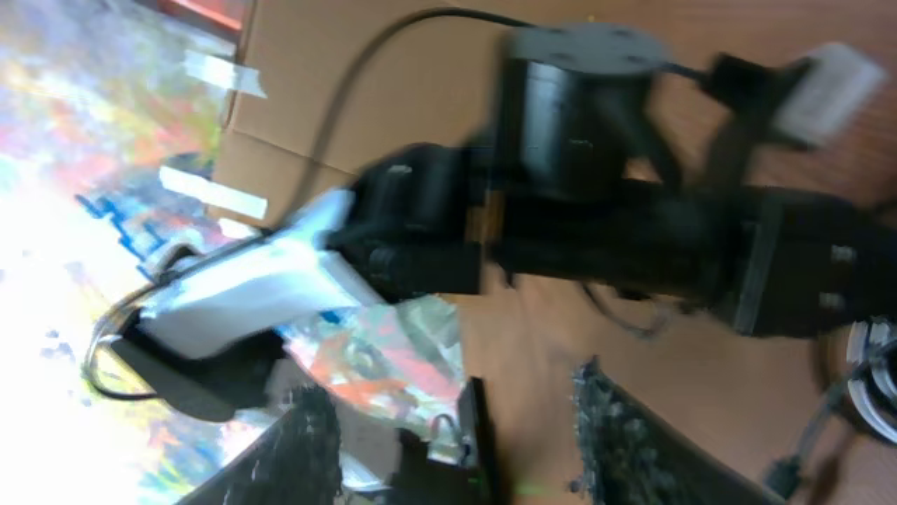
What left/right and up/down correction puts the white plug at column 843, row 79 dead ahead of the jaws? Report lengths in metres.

right by 0.169 meters and up by 0.058 meters

